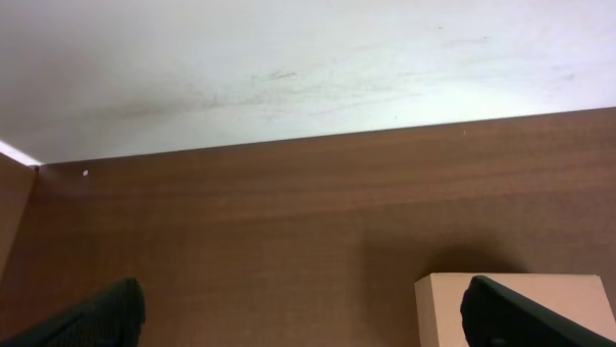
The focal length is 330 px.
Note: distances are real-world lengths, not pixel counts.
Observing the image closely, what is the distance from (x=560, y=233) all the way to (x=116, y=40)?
69.0cm

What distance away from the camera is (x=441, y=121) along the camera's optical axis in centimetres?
61.1

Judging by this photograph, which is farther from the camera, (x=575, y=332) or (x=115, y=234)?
(x=115, y=234)

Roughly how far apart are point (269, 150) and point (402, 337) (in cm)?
38.0

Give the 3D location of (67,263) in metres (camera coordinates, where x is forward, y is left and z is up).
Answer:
(0.566, 0.414, -0.156)

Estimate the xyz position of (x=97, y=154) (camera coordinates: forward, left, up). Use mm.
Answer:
(642, 410, 37)

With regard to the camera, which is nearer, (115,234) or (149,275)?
(149,275)

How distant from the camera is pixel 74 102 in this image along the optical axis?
50.3 centimetres

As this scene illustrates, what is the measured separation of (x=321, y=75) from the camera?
484 millimetres

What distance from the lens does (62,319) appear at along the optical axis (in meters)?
0.067

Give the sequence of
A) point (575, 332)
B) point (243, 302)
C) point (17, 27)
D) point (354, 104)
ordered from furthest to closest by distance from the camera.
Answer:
point (354, 104), point (243, 302), point (17, 27), point (575, 332)

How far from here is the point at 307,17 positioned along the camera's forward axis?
15.54 inches

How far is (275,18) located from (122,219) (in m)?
0.444

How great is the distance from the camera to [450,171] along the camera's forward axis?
22.55 inches

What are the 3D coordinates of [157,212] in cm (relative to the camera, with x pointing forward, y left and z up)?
(59.2, 26.9, -7.0)

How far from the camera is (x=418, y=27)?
1.360ft

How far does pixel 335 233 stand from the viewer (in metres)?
0.546

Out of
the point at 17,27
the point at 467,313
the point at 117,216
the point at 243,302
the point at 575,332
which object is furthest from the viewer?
the point at 117,216

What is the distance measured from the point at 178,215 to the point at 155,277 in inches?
4.22

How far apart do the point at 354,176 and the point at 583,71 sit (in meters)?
0.393

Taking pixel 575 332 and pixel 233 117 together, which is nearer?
pixel 575 332

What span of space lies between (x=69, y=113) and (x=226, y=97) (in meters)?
0.256

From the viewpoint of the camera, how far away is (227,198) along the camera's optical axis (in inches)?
23.27
